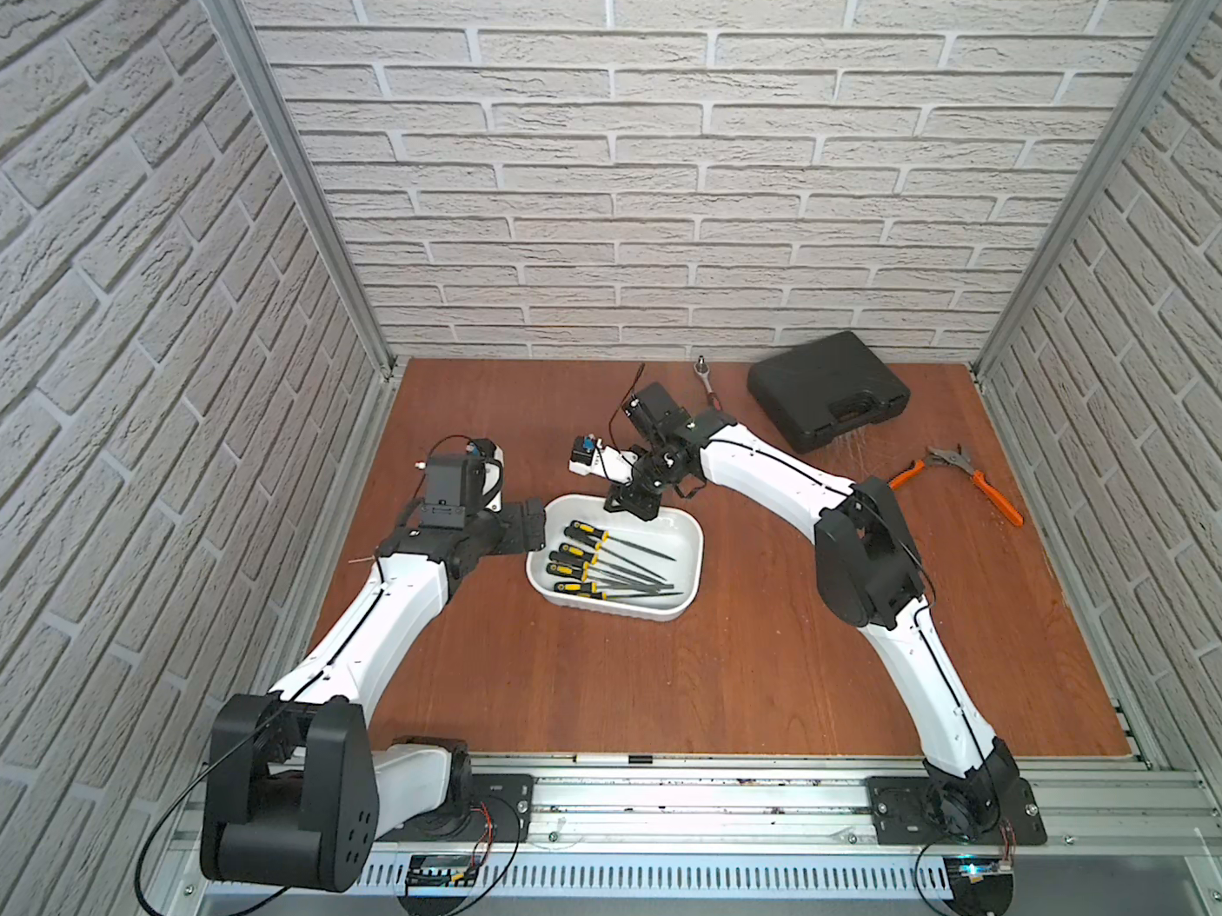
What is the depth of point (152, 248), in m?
0.683
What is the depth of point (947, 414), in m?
1.165
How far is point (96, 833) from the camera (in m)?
0.632
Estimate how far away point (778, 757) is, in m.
0.801
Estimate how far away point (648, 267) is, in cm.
111.1
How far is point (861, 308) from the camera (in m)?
1.180
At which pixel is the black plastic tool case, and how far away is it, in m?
(815, 394), 1.139 m
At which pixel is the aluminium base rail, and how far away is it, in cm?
(705, 833), 75.2 cm
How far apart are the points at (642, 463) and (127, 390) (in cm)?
57.7
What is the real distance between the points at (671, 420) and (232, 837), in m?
0.573
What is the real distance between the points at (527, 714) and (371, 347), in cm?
75.1
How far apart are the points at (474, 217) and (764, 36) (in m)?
0.513
